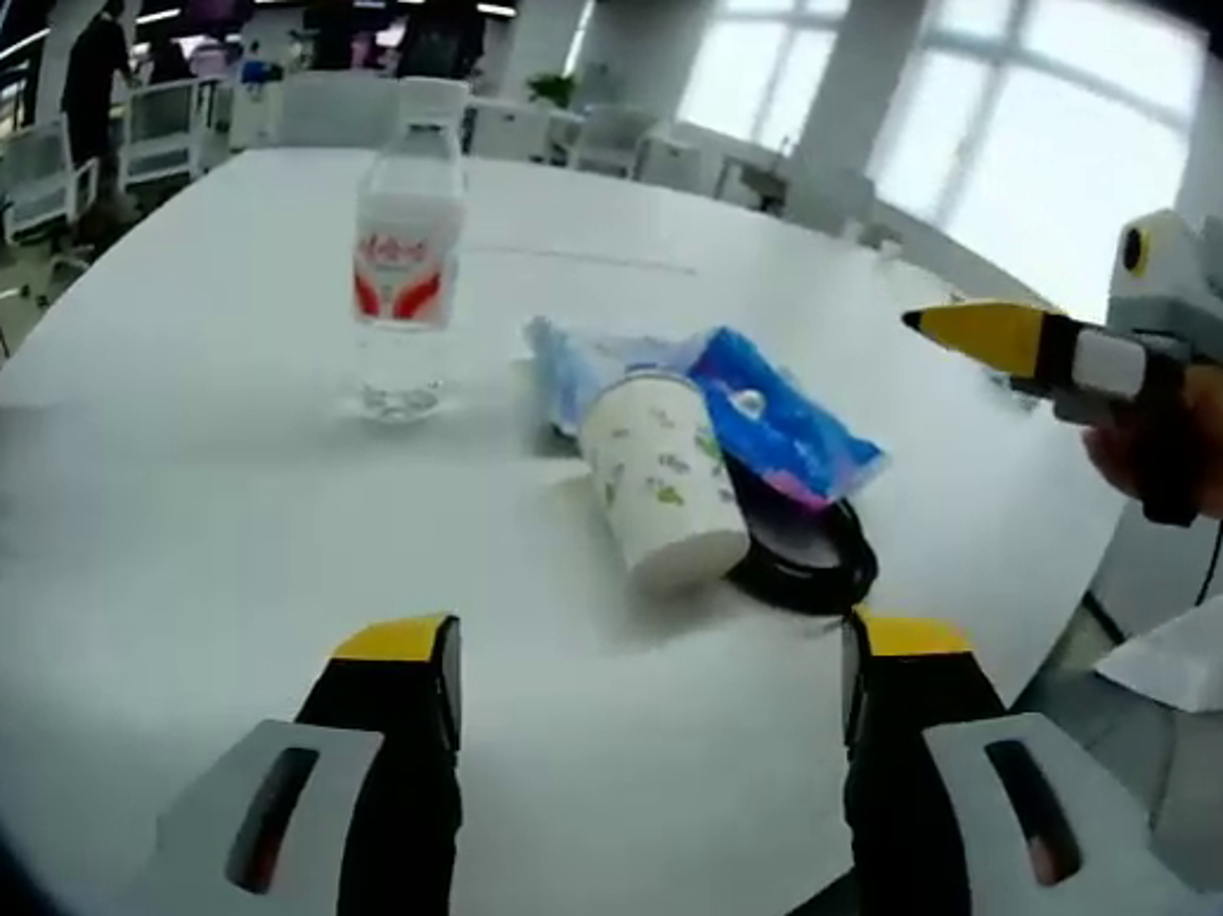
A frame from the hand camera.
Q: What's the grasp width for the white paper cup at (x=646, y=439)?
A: 0.055 meters
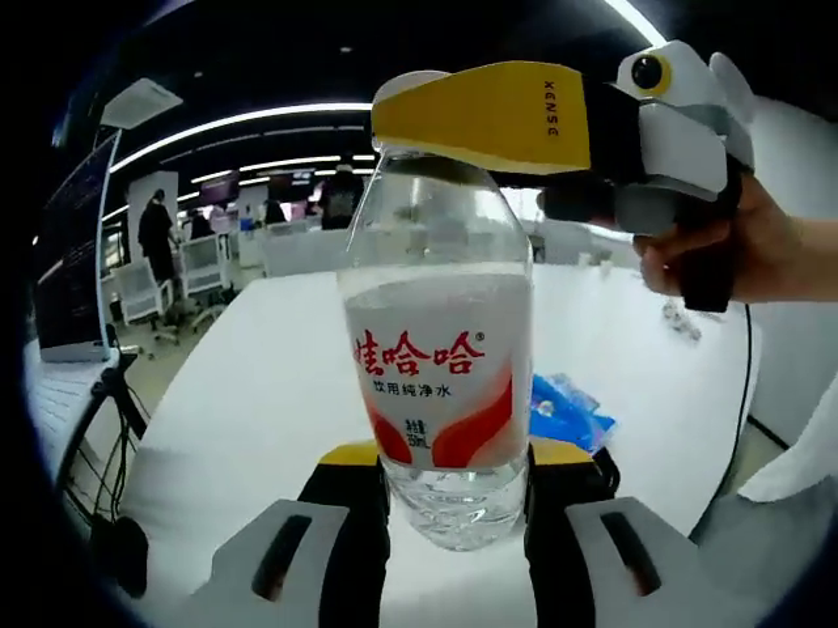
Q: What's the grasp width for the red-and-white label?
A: 0.045 meters
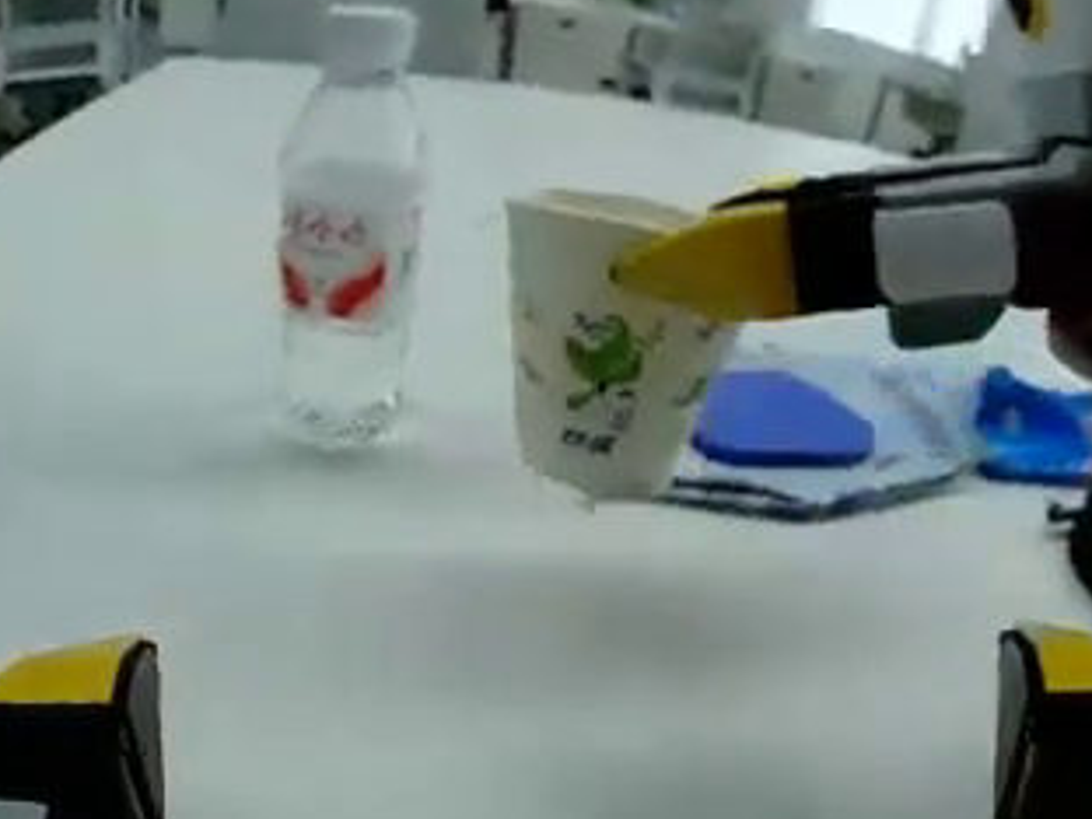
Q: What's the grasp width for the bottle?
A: 0.051 meters
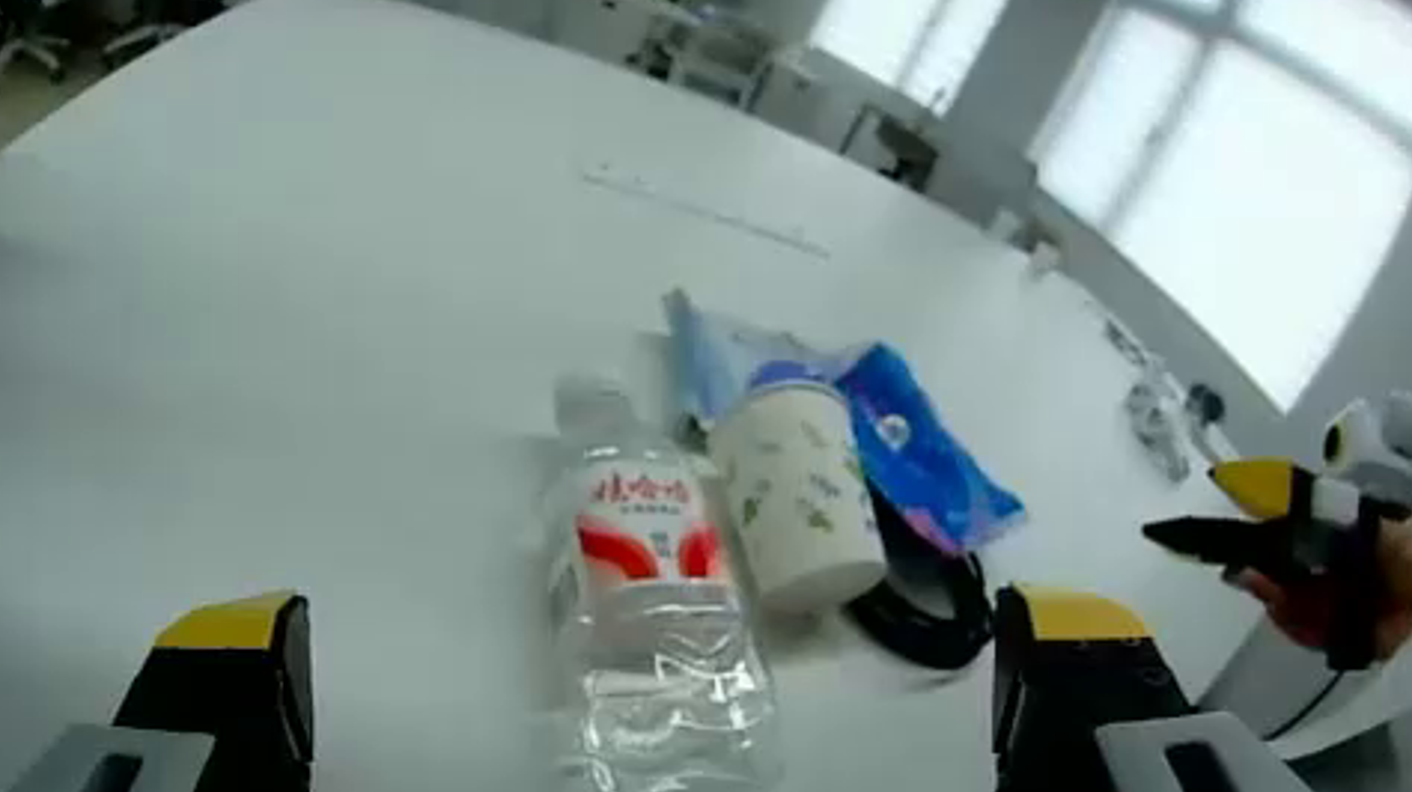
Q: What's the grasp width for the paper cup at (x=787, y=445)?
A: 0.054 meters
